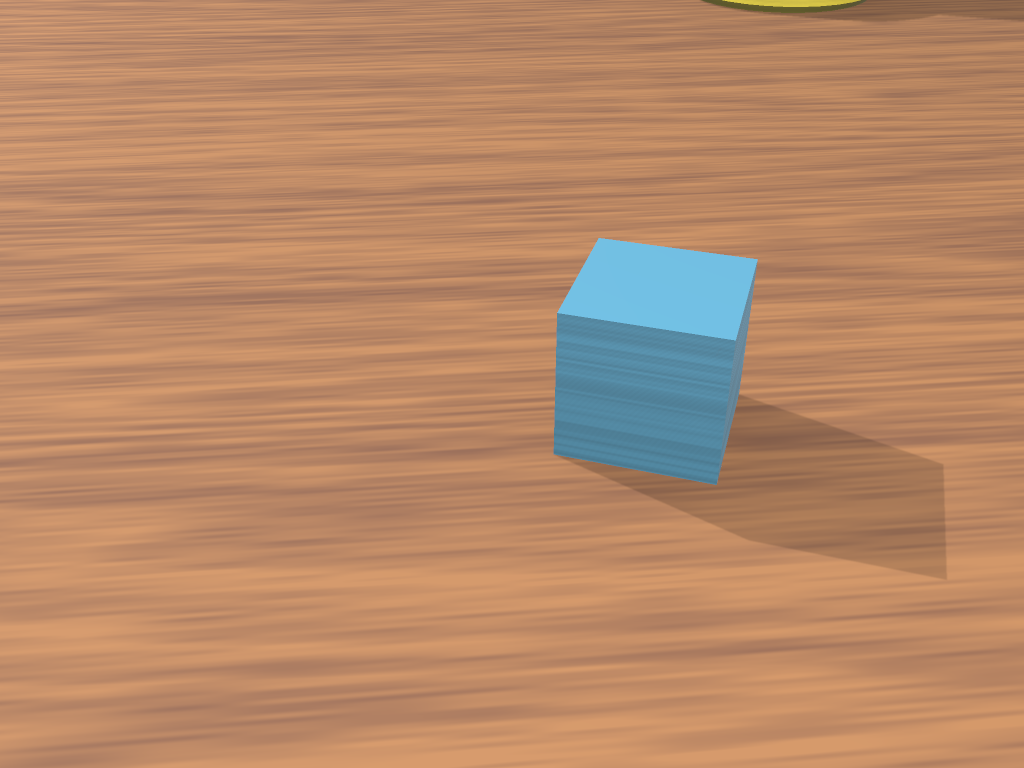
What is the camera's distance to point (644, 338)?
0.219 meters

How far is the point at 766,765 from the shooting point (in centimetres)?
17.4

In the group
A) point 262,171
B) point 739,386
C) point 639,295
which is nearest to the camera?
point 639,295

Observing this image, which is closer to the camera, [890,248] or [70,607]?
[70,607]

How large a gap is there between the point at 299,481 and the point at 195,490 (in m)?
0.022

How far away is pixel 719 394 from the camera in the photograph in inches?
8.67

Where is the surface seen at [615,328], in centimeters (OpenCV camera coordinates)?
(2.1, -1.1, 21.9)

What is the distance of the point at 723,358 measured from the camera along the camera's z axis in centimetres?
21.6

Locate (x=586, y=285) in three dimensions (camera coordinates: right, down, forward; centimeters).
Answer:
(1.6, -2.1, 23.1)

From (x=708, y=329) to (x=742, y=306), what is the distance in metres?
0.013

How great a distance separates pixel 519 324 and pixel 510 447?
5.5cm

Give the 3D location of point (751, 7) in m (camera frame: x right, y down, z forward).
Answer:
(0.122, -0.191, 0.548)

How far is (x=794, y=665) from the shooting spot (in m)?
0.191

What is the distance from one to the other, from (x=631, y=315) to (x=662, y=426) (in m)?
0.026

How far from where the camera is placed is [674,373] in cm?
22.1

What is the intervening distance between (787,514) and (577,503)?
1.72 inches

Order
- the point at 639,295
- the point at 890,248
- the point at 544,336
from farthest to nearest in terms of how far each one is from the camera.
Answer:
1. the point at 890,248
2. the point at 544,336
3. the point at 639,295

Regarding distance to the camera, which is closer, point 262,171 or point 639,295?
point 639,295

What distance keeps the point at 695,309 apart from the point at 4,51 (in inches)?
16.03

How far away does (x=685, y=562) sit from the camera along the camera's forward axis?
0.698ft

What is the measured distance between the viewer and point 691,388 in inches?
8.72

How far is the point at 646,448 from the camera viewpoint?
0.233 m
